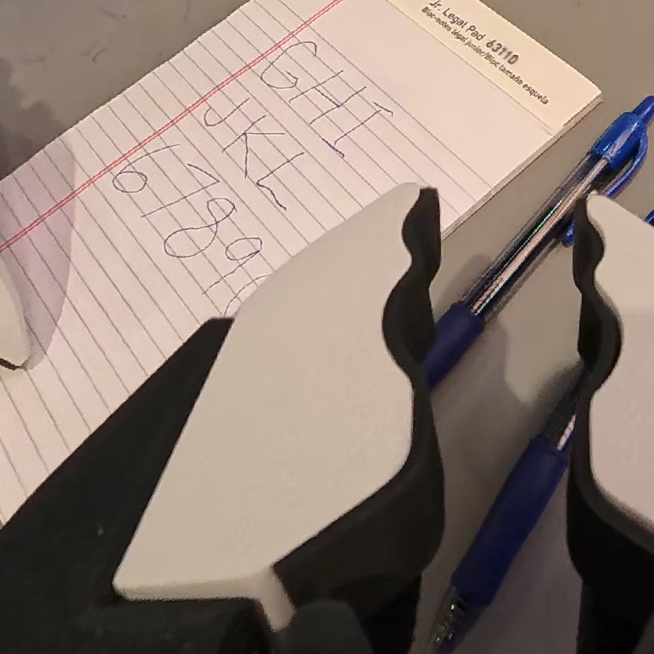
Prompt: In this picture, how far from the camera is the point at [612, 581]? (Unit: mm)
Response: 70mm.

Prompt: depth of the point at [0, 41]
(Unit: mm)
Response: 301mm.

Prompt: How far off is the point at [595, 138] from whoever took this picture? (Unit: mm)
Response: 195mm.

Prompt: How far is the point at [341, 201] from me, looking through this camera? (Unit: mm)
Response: 218mm.

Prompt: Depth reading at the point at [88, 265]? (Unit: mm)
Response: 242mm.

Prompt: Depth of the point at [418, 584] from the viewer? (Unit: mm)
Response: 172mm.

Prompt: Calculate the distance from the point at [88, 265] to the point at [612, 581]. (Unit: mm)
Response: 205mm.

